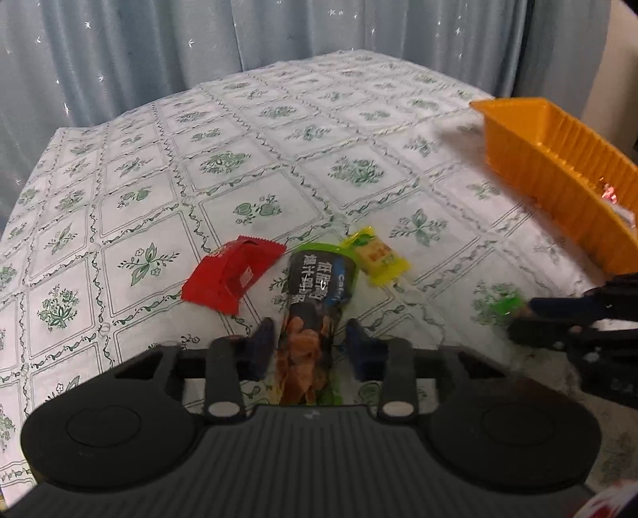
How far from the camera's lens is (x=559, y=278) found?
0.183 m

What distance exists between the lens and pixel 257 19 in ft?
1.674

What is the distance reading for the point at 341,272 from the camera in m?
0.181

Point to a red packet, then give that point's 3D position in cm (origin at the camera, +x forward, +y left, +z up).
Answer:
(231, 279), at (18.2, 4.9, -1.7)

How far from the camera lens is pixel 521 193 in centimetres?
25.2

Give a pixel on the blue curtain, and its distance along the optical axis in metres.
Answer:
(160, 48), 0.465 metres

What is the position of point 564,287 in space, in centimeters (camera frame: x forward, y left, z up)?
(17.7, -20.9, -2.9)

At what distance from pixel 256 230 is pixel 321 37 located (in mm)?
636

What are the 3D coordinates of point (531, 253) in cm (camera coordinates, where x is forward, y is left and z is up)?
(20.2, -18.7, -0.1)

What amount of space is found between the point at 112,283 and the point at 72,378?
84 millimetres

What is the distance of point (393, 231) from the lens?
0.223m

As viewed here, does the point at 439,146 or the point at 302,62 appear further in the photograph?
the point at 302,62

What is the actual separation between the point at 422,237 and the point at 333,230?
0.226 feet

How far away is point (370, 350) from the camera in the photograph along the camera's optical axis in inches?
3.89

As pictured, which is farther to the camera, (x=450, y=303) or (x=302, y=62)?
(x=302, y=62)

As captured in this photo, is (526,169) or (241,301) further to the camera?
(526,169)

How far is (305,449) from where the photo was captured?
4.9 centimetres

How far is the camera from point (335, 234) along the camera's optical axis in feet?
0.735

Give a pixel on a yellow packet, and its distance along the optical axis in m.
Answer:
[379,259], 0.200 m

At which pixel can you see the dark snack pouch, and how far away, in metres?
(315, 303), 0.157 metres
